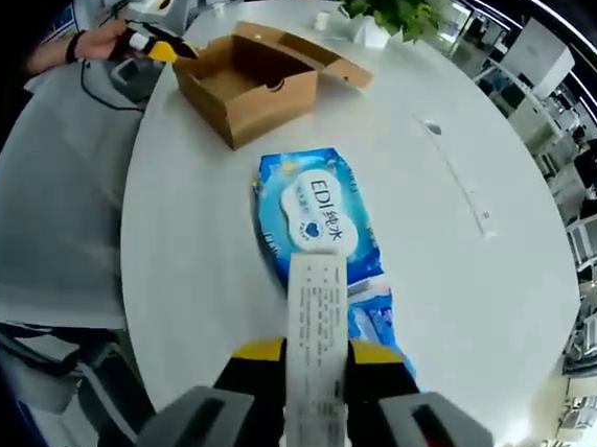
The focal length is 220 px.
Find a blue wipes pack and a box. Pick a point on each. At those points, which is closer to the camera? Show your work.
Blue wipes pack: at (308, 197), depth: about 24.0 cm
Box: at (250, 83), depth: about 35.4 cm
Comparison: 24.0 < 35.4
Answer: blue wipes pack
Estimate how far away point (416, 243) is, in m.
0.28
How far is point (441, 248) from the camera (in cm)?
28.8
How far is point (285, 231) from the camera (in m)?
0.23
